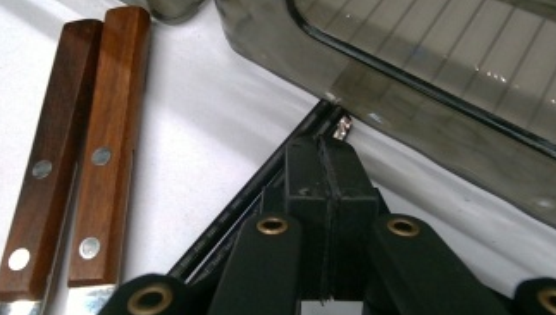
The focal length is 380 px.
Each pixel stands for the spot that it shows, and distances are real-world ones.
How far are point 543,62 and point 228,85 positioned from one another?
94 millimetres

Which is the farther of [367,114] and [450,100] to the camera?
[367,114]

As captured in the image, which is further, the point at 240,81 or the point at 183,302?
the point at 240,81

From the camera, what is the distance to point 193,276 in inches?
3.47

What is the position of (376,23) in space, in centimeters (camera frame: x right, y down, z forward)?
(2.1, -2.9, 7.8)

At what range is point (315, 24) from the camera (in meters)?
0.092

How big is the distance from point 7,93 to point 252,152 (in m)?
0.099

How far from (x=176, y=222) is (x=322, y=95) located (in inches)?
2.31

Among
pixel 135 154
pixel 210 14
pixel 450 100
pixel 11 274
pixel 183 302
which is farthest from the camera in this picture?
pixel 210 14

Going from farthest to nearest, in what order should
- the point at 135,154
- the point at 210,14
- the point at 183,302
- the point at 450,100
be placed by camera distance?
the point at 210,14, the point at 135,154, the point at 450,100, the point at 183,302

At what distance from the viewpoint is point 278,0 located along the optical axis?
9.3 centimetres

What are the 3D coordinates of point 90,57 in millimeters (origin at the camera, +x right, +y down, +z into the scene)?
(-67, -36, 131)

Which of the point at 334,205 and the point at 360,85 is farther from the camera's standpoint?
the point at 360,85

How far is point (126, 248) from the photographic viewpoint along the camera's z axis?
113mm

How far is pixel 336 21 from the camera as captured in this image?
0.086 m

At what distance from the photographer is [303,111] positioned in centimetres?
12.4

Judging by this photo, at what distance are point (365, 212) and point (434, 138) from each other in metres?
0.042

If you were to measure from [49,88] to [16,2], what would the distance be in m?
0.066

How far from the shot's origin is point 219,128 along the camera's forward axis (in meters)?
0.125

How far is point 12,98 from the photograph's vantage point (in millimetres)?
139

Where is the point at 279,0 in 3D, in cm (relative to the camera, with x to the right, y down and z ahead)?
(0.0, -4.0, 9.2)

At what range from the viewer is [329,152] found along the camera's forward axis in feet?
0.287
